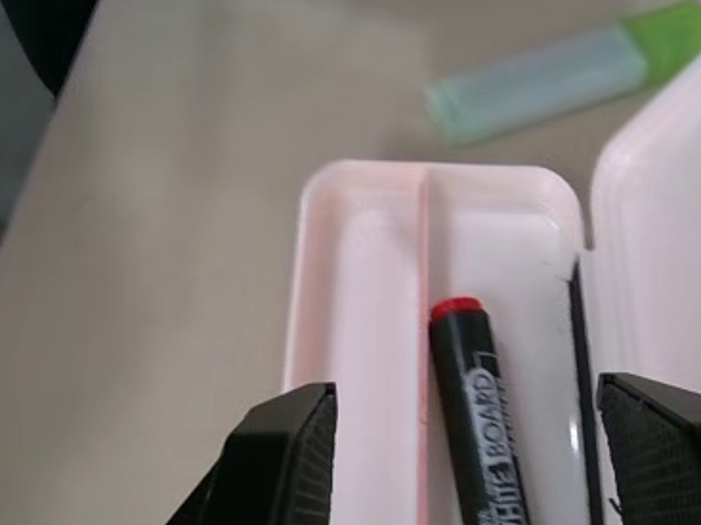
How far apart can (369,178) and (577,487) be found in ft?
0.363

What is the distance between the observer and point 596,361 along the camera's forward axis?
20.4 centimetres

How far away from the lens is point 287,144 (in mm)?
263

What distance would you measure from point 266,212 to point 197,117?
47 mm

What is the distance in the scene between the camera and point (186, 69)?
0.921 feet

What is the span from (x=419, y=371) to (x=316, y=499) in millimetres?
133

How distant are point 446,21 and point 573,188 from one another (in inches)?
3.29

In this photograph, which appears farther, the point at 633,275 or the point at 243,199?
the point at 243,199

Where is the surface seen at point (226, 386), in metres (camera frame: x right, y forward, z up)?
(-0.036, 0.220, -0.036)

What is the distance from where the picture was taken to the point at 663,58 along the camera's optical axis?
27.4 centimetres

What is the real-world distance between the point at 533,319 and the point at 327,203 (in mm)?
72

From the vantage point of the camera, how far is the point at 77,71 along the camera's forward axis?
28.5 centimetres

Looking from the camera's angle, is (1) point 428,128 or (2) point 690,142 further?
(1) point 428,128

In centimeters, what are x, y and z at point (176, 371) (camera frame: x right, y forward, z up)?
(-5.0, 22.3, -3.2)

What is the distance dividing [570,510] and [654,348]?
0.049 meters

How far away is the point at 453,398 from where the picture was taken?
0.199 metres

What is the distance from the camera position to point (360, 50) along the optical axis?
0.926 ft

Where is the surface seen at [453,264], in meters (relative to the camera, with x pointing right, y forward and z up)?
(0.032, 0.233, -0.001)

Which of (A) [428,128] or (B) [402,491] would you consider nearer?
(B) [402,491]

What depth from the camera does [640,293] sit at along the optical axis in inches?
8.01

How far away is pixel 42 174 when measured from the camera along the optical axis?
262 millimetres
